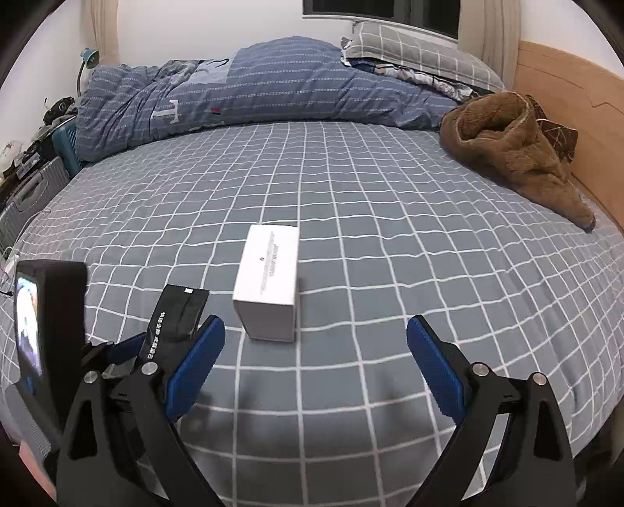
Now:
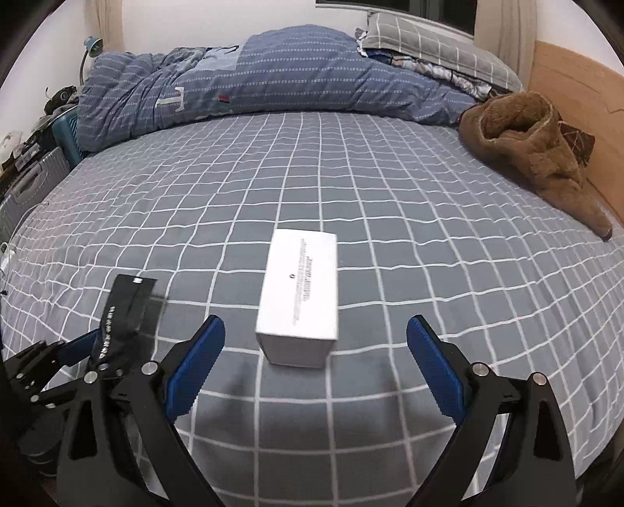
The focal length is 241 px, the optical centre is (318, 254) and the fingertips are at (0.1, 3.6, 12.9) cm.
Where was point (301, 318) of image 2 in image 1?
[266, 289]
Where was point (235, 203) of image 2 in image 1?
[225, 208]
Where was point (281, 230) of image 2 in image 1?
[257, 225]
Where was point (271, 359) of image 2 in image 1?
[250, 334]
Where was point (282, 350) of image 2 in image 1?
[258, 324]
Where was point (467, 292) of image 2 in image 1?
[429, 279]
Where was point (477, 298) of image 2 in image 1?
[439, 284]
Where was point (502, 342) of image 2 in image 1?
[464, 323]
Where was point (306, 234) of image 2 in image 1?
[275, 227]
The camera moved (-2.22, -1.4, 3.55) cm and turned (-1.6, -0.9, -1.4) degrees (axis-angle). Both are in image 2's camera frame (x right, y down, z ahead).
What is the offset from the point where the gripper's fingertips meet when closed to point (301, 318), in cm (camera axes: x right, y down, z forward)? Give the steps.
Match in image 1: (266, 289)
Lens distortion: small
Corrected for the turn = (266, 289) rotated by (1.6, 0.9, 1.4) degrees = (269, 281)
Shift in y = 281 − 318 = -37 px
Pixels from centre = 281 − 254 = 27 px
Depth = (focal length × move down − pixels from centre × move ahead) / shift = (241 × (-1.4) − 27 × 3.55) / (-37) = (-337.4 − 95.85) / (-37) = -433.25 / (-37) = 11.7 cm
Right of the camera = (x − centre x) × depth / focal length = (301 − 318) × 11.7 / 241 = -0.8 cm
Down from the camera = (y − centre y) × depth / focal length = (318 − 254) × 11.7 / 241 = 3.1 cm
From the fingertips = (right, down, depth) − fingertips = (-0.8, 3.1, 11.7) − (0.1, 3.6, 12.9) = (-0.9, -0.5, -1.2) cm
Between the fingers? yes
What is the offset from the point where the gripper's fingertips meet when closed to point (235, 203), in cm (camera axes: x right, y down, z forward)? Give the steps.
Match in image 1: (225, 208)
Lens distortion: small
Corrected for the turn = (225, 208) rotated by (1.6, 0.9, 1.4) degrees = (230, 199)
Shift in x = 230 − 235 = -5 px, too small to triangulate
Depth by eye ≈ 29.3 cm
Right of the camera ≈ -10.7 cm
Down from the camera ≈ -6.6 cm
From the fingertips = (right, down, depth) − fingertips = (-10.7, -6.6, 29.3) − (0.1, 3.6, 12.9) = (-10.8, -10.2, 16.4) cm
Between the fingers? no
